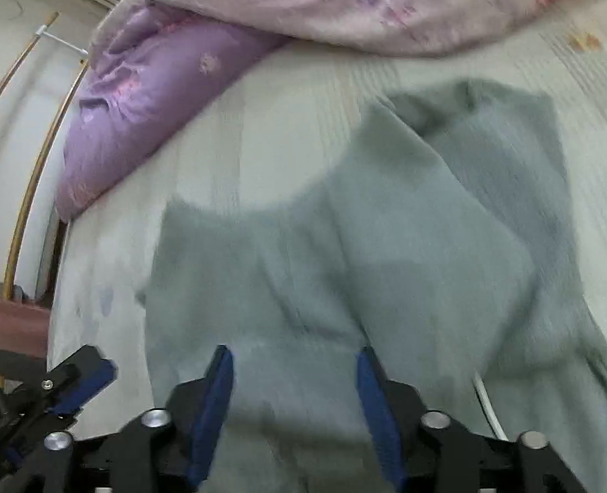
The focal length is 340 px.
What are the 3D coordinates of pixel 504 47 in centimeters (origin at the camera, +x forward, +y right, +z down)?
(23.7, 18.6, -18.8)

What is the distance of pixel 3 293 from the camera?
99.9 cm

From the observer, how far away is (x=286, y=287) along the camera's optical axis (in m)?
0.276

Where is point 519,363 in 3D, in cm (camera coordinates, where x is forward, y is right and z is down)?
(17.1, 13.4, 6.9)

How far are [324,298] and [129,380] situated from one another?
31.9cm

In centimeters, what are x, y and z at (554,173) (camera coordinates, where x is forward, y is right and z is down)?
(19.2, 17.8, -5.5)

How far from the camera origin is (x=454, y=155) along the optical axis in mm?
241

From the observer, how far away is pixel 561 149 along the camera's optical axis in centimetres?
19.1

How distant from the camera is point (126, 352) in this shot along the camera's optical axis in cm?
41.5

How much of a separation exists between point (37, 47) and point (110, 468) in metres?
3.027

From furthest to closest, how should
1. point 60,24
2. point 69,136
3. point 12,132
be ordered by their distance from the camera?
point 60,24, point 12,132, point 69,136

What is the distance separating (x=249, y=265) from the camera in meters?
0.298

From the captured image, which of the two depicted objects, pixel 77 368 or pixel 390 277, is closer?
pixel 77 368

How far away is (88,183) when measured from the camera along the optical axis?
63.3 cm

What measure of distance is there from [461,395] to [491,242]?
9.8cm

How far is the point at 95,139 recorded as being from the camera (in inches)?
22.73

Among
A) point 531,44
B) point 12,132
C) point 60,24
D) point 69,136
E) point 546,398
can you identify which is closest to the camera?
point 546,398

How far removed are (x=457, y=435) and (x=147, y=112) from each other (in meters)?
0.591

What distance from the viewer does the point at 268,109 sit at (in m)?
0.385

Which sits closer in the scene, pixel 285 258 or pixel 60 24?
pixel 285 258

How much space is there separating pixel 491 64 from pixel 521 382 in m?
0.259

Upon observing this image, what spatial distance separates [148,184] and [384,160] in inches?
16.50

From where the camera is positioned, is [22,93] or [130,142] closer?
[130,142]
